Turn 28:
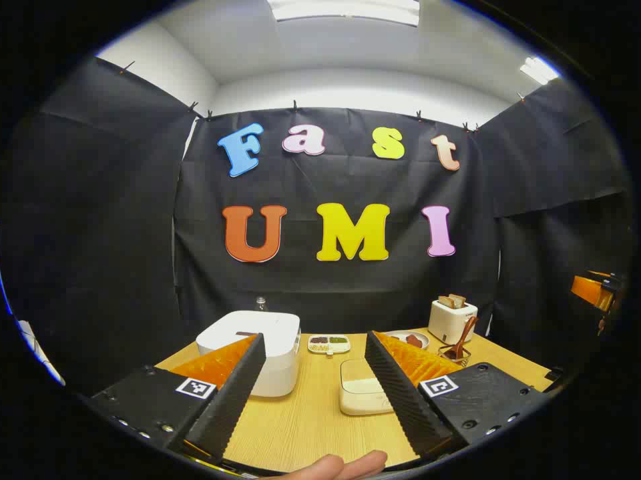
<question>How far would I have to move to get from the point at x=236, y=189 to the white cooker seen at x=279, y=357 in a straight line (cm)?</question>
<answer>Around 93.2 centimetres.</answer>
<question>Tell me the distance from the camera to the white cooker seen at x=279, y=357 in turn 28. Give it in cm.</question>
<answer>I'd say 38.1 centimetres.</answer>
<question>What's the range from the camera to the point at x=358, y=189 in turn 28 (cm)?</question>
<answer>Around 102.9 centimetres.</answer>
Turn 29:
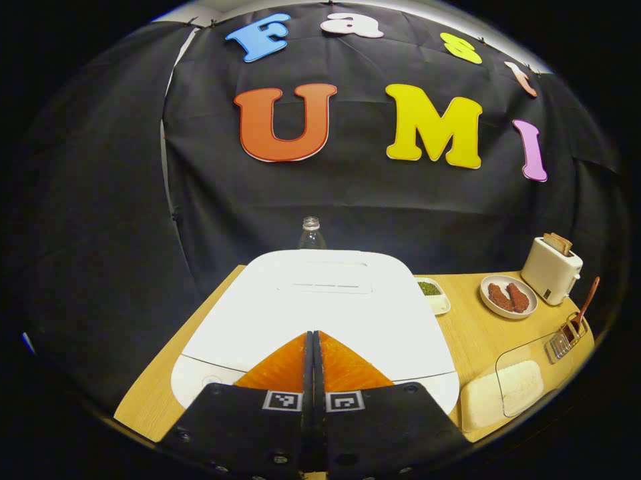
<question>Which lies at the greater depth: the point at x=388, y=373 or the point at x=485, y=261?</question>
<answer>The point at x=485, y=261 is further.</answer>
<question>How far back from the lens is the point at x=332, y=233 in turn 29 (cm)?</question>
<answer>Maybe 69.3 centimetres.</answer>
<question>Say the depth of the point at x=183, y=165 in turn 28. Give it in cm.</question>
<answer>Looks like 97.2 centimetres.</answer>
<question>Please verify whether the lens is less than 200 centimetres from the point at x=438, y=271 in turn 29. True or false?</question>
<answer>true</answer>
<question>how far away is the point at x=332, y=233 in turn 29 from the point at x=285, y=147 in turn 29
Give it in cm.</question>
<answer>It comes to 34.8 centimetres.</answer>
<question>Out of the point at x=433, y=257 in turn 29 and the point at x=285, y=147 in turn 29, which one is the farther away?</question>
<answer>Looks like the point at x=433, y=257 in turn 29.</answer>
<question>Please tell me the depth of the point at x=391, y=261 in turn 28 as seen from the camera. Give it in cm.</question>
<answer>The depth is 101.1 centimetres.</answer>
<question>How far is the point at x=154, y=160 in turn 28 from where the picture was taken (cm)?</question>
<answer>Close to 74.0 centimetres.</answer>
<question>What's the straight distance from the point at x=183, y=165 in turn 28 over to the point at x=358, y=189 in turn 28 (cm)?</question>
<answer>They're about 99.5 centimetres apart.</answer>
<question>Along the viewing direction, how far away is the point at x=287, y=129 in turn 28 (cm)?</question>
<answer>Depth: 104.5 centimetres.</answer>
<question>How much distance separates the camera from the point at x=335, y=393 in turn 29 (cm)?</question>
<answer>The point at x=335, y=393 in turn 29 sits about 7.0 centimetres away.</answer>
